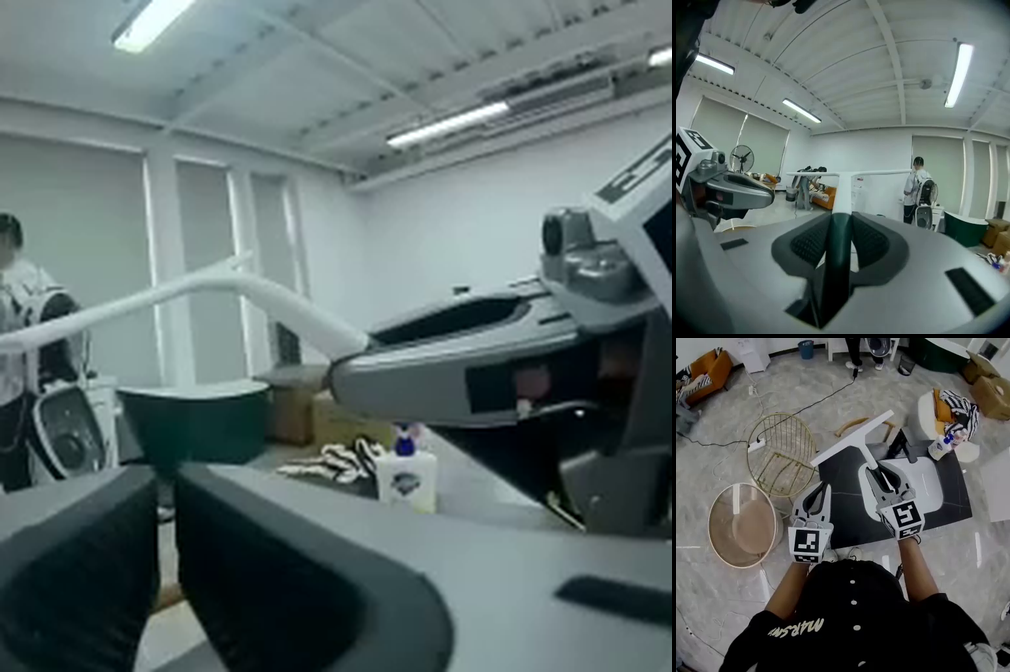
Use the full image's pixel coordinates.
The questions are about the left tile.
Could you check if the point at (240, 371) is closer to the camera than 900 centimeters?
Yes.
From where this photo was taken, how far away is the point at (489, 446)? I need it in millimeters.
Maybe 211 millimeters.
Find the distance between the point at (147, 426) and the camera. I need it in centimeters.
I'd say 263.0 centimeters.
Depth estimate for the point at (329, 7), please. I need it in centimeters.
Maybe 208.8 centimeters.
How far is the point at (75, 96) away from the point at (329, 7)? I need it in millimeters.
Close to 1742 millimeters.
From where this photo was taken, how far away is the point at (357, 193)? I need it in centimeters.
Depth: 547.0 centimeters.
